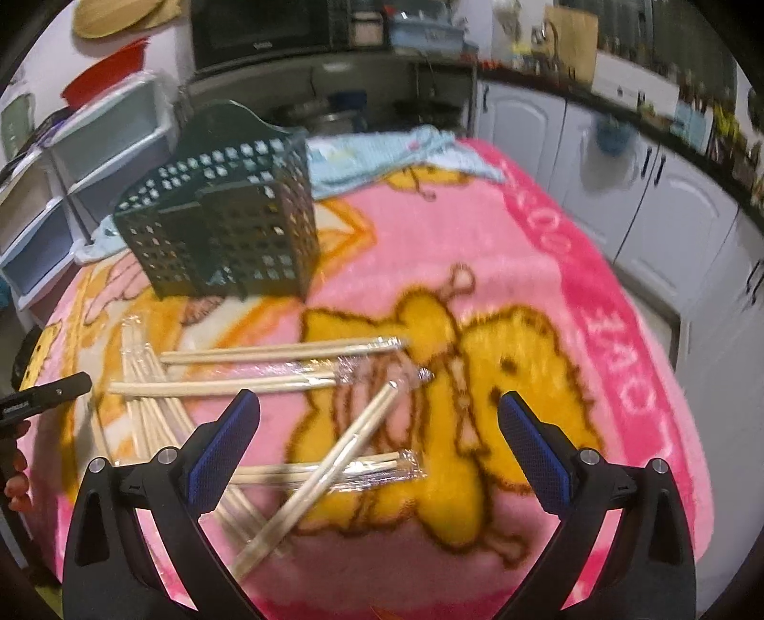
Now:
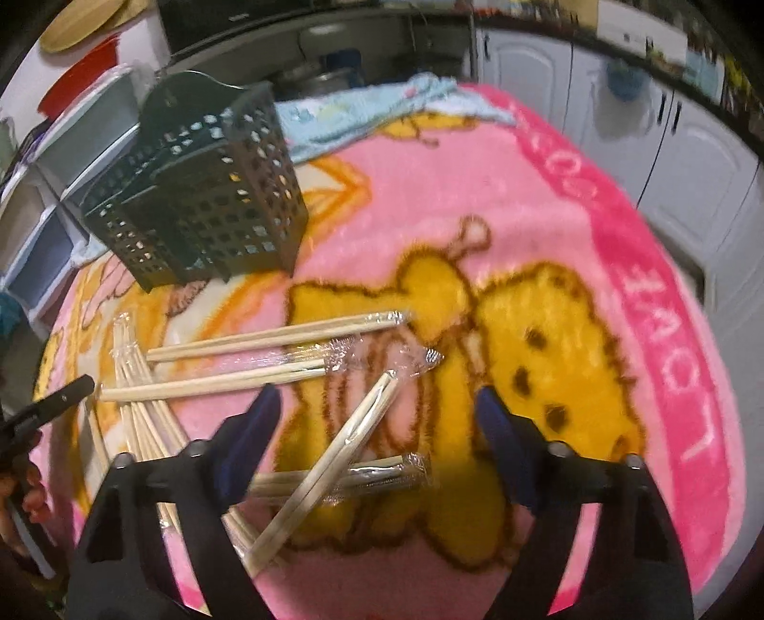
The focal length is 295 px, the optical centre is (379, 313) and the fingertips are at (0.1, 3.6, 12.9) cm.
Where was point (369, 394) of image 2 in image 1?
[372, 402]
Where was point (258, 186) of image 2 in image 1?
[289, 220]
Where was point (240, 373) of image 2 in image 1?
[256, 379]
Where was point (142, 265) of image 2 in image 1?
[160, 274]
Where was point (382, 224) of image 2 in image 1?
[385, 266]
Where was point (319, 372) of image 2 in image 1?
[329, 382]
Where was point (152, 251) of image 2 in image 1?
[176, 262]
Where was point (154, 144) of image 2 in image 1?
[189, 163]
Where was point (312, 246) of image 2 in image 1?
[323, 279]
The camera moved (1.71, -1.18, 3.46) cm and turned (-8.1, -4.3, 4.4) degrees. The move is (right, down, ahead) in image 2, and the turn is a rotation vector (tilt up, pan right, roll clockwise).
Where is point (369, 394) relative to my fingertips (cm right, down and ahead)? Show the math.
Match in image 1: (372, 402)
Lens distortion: small
Without the rotation = (372, 402) rotated by (8.1, 4.3, -4.4) degrees = (399, 358)
Disparity in y = 358 - 394 = -36 px
Pixels from centre = 358 - 313 = 45 px
Depth = (focal length * move down - pixels from centre * move ahead) / disparity = (295 * (-1.18) - 45 * 3.46) / (-36) = (-348.1 - 155.7) / (-36) = -503.8 / (-36) = 14.0 cm
Right of the camera = (x - centre x) * depth / focal length = (369 - 379) * 14.0 / 295 = -0.5 cm
Down from the camera = (y - centre y) * depth / focal length = (394 - 313) * 14.0 / 295 = 3.8 cm
Offset = (right, down, depth) - fingertips = (-0.5, 3.8, 14.0) - (0.1, 3.6, 12.9) = (-0.6, 0.2, 1.1) cm
Between the fingers? maybe
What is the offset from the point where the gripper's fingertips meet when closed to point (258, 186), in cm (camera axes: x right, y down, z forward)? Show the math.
Match in image 1: (289, 220)
Lens distortion: too large to triangulate
Depth ~ 14.7 cm
Right of the camera ~ -6.9 cm
Down from the camera ~ -7.3 cm
Offset = (right, down, depth) - fingertips = (-6.9, -7.3, 14.7) - (0.1, 3.6, 12.9) = (-7.0, -10.9, 1.8) cm
Between the fingers? no
